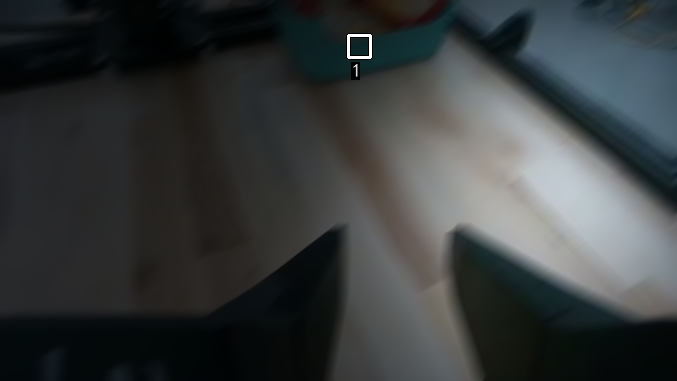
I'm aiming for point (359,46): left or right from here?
left

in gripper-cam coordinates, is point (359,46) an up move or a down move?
up

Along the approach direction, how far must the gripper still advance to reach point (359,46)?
roughly 31.0 centimetres

